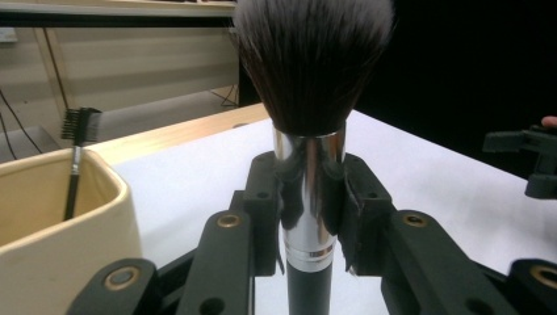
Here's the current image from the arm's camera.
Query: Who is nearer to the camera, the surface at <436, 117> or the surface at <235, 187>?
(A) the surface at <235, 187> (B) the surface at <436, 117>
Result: (A) the surface at <235, 187>
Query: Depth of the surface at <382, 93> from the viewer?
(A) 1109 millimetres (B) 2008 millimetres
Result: (A) 1109 millimetres
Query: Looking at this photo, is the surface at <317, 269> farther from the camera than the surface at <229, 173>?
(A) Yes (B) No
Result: (B) No
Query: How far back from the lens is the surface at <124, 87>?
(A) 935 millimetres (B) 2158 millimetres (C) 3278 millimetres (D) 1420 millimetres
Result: (D) 1420 millimetres
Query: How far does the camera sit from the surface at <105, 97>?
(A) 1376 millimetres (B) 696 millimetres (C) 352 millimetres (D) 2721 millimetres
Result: (A) 1376 millimetres
